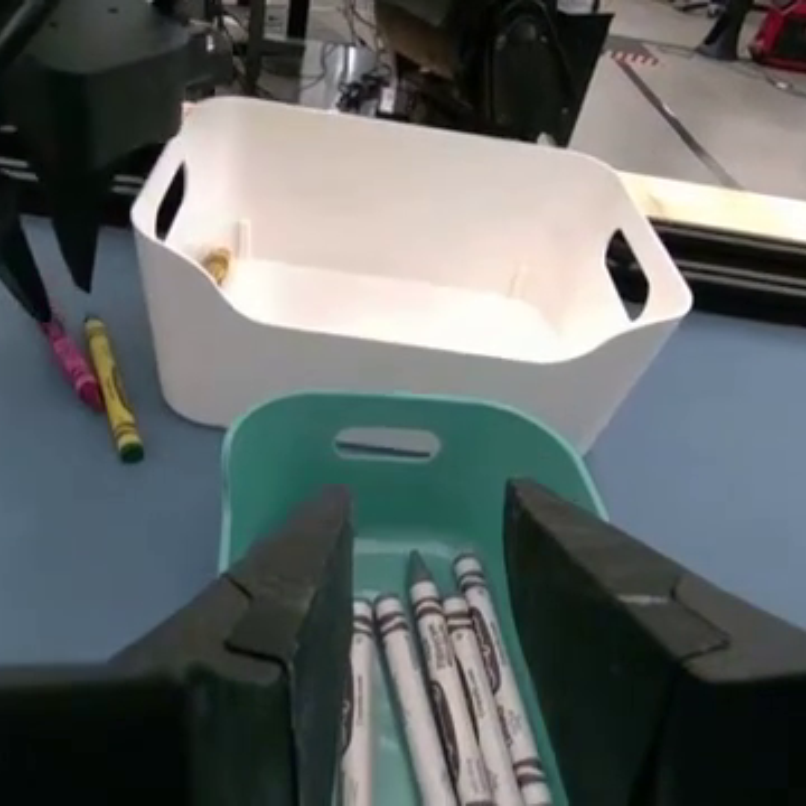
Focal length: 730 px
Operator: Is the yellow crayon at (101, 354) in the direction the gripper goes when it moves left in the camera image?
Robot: yes
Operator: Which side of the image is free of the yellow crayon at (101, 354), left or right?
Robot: right
